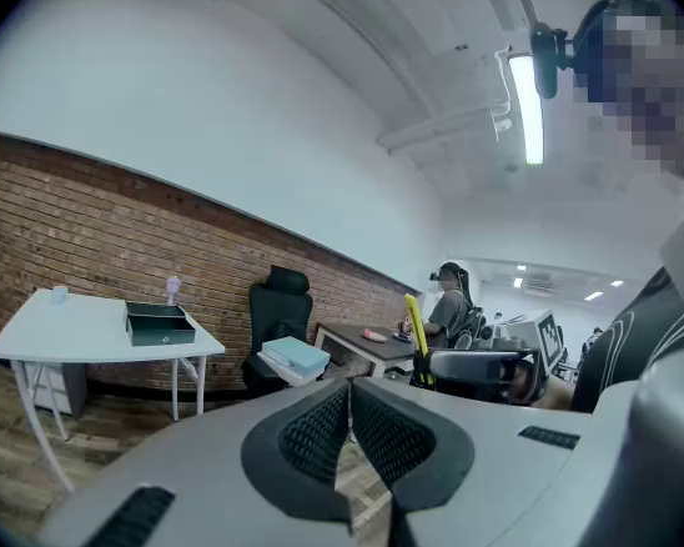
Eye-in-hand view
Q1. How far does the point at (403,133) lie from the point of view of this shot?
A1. 1625 millimeters or so.

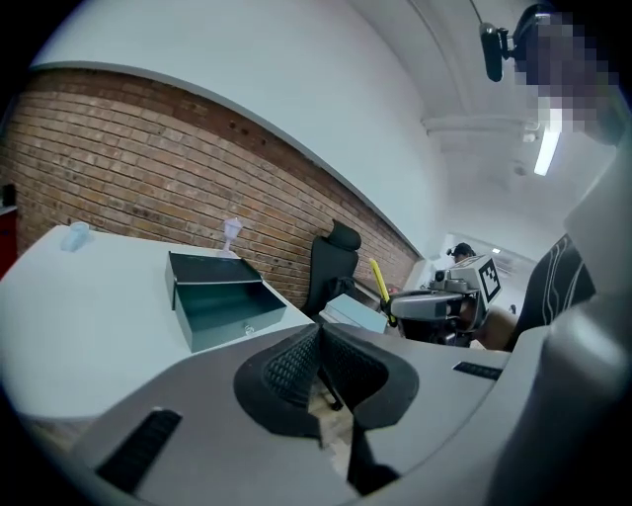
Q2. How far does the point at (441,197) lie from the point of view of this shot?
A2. 2034 millimeters or so.

